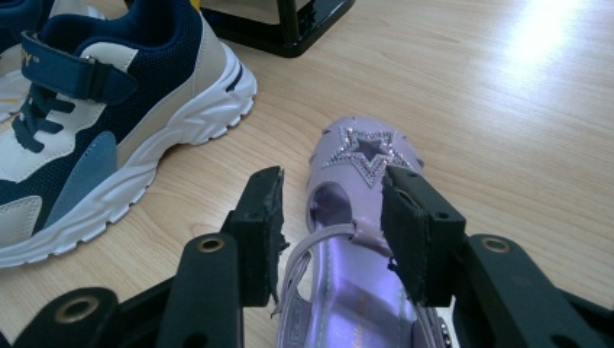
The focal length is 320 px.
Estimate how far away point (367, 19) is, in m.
0.342
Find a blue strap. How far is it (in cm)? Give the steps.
Pixel: (86, 79)
Edges: (66, 94), (80, 58)
Size in pixels = sqrt((80 - 66)**2 + (94 - 58)**2) = 39 px
True size ~ 2.0 cm
Distance = focal length * true size / size in pixels = 320 * 2.0 / 39 = 16.4 cm
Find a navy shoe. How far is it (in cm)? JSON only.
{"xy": [144, 87], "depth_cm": 19.0}
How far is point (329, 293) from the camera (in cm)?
16.2
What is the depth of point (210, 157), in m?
0.240
